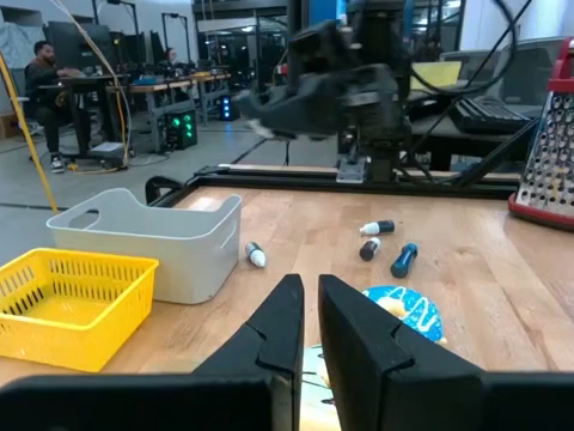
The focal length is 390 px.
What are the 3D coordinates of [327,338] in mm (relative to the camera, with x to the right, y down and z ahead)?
(10, 29, 93)

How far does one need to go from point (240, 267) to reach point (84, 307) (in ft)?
0.592

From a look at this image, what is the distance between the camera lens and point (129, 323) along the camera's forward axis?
348 millimetres

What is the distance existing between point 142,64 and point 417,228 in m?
4.171

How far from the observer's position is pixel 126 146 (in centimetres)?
391.0

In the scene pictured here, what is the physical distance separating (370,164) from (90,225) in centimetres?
50.0

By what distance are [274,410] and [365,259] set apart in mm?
470

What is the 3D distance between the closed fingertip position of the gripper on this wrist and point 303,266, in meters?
0.374

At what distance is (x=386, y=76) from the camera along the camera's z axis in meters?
0.344

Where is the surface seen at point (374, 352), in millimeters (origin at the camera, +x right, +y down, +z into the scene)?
(15, 23, 65)

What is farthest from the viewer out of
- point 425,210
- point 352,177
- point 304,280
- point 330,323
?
point 352,177

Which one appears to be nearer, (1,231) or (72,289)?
(72,289)

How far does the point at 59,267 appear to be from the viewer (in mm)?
401

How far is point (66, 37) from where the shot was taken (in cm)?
340.6

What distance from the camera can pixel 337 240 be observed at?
550 millimetres

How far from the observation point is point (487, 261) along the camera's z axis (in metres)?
0.489

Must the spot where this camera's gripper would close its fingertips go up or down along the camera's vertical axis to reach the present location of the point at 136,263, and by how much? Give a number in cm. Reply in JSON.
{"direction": "down", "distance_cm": 2.7}

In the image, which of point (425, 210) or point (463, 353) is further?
point (425, 210)

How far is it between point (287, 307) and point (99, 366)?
0.991 feet

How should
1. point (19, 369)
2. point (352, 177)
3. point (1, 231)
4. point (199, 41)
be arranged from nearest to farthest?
point (19, 369) < point (352, 177) < point (1, 231) < point (199, 41)

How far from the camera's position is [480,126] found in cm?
92.5

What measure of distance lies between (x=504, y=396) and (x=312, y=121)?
1.174 feet

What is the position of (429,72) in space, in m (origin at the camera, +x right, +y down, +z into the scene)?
(0.438, -0.438, 1.205)

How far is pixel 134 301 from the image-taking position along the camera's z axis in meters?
0.344

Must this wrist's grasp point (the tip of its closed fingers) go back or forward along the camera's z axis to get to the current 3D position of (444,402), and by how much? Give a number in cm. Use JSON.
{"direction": "back", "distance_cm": 6.6}

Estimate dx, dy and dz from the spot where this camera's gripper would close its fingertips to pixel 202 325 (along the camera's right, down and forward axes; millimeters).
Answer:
(-89, 87, 265)

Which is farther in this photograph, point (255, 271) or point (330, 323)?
point (255, 271)
